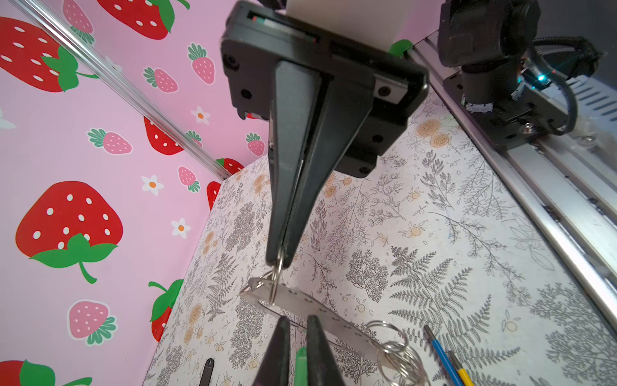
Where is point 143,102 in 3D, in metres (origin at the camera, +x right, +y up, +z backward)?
(-0.498, 0.302, -0.692)

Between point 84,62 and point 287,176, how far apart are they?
871 millimetres

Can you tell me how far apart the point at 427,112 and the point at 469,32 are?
0.492 feet

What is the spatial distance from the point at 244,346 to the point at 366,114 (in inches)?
15.51

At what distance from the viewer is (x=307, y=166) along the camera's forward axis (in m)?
0.093

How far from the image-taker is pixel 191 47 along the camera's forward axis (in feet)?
1.908

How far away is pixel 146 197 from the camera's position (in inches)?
25.01

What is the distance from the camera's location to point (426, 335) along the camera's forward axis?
0.231 m

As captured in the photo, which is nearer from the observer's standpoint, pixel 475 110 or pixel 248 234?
pixel 475 110

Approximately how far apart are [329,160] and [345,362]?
26.3cm

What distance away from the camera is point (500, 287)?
217 millimetres

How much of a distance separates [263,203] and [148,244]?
34.1 centimetres

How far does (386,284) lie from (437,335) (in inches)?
2.84

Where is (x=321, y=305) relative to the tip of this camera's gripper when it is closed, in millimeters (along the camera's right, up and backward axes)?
(12, 4, -12)

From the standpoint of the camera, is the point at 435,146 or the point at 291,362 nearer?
the point at 291,362

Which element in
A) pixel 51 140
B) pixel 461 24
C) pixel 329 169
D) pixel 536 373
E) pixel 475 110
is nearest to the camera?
pixel 329 169

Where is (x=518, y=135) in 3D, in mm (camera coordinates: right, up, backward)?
(282, 81, -276)

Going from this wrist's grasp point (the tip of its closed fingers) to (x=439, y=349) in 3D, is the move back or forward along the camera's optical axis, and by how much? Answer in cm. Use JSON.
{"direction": "forward", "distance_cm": 11.6}

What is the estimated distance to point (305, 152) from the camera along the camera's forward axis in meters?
0.096

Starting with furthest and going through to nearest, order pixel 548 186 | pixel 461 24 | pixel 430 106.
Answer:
pixel 430 106
pixel 461 24
pixel 548 186

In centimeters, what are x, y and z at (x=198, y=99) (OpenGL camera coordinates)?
(-32.0, 30.8, -68.6)

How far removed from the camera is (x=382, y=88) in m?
0.111

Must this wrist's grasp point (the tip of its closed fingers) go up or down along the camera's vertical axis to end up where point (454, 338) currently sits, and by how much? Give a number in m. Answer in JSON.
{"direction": "down", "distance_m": 0.077}

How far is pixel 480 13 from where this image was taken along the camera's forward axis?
0.249 meters

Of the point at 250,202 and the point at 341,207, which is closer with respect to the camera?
the point at 341,207

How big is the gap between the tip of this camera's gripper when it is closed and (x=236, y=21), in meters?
0.129

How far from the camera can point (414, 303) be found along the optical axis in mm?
253
